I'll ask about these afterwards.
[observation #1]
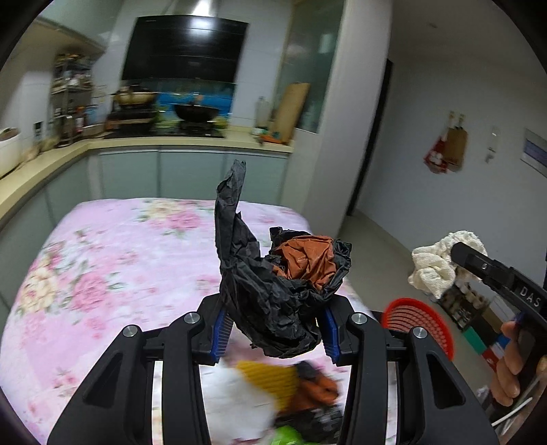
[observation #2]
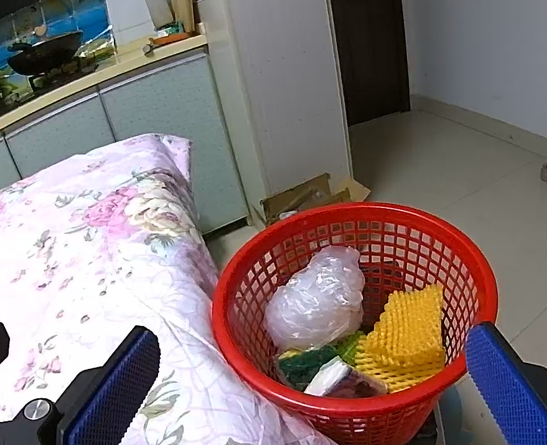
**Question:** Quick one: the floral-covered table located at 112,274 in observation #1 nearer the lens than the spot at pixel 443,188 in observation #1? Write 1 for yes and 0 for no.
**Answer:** 1

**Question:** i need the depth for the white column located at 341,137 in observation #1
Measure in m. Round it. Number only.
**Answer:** 0.96

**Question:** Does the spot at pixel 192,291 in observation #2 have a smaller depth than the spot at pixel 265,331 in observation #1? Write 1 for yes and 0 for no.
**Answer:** 0

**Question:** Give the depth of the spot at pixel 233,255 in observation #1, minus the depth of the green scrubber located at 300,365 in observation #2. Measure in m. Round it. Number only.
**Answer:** -0.21

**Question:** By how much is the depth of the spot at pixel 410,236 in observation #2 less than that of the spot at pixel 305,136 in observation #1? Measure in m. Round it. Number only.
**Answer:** 0.73

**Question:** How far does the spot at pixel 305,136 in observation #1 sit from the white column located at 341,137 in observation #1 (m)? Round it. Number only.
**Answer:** 0.20

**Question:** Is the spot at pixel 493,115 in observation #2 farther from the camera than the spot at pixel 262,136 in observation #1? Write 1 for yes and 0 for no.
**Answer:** 1

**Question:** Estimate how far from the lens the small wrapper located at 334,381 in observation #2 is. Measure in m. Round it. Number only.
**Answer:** 0.24

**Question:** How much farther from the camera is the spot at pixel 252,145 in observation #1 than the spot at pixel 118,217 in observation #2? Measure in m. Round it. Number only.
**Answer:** 0.72

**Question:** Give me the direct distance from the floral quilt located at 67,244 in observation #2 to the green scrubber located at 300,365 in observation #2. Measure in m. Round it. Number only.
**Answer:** 0.26

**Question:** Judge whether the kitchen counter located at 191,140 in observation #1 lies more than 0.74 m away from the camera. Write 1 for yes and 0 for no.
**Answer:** 1

